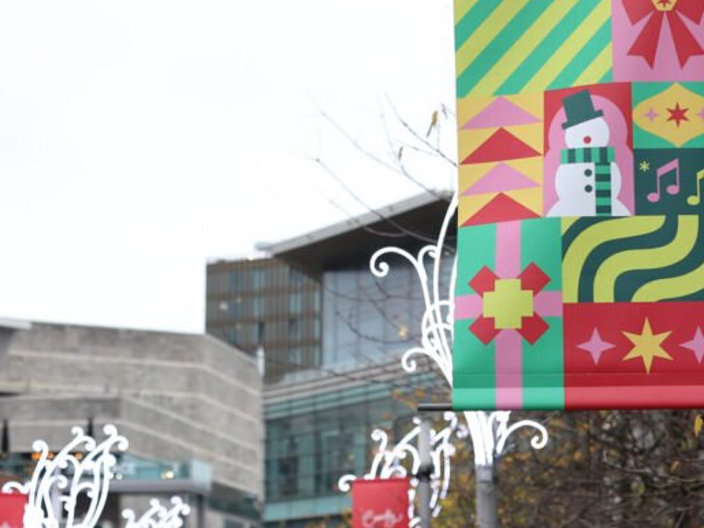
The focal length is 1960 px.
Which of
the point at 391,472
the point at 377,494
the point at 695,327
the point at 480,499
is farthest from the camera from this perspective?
the point at 391,472

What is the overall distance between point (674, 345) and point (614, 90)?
3.19ft

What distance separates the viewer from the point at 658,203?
23.4 ft

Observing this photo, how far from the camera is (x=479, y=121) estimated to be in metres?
7.44

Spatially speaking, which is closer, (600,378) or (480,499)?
(600,378)

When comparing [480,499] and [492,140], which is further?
[480,499]

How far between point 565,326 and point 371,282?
6436cm

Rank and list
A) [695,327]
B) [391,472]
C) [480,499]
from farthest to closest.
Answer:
[391,472], [480,499], [695,327]

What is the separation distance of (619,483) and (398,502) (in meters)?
3.88

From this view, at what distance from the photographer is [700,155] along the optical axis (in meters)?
7.18

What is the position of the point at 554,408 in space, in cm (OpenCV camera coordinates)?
(74, 53, 724)

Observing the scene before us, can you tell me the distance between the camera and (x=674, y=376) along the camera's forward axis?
23.1 ft

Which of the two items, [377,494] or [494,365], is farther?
[377,494]

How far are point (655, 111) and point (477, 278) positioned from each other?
2.96 feet

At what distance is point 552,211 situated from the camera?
7.30 m

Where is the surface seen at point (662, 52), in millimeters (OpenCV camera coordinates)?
(1145, -781, 7285)

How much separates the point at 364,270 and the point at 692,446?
58.6m

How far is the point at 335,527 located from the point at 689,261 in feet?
212

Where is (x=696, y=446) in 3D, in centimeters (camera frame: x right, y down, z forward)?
(366, 194, 2115)

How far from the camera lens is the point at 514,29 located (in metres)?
7.43

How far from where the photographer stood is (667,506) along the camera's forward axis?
66.0ft

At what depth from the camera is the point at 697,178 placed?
7.19 meters

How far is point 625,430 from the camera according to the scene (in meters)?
23.5
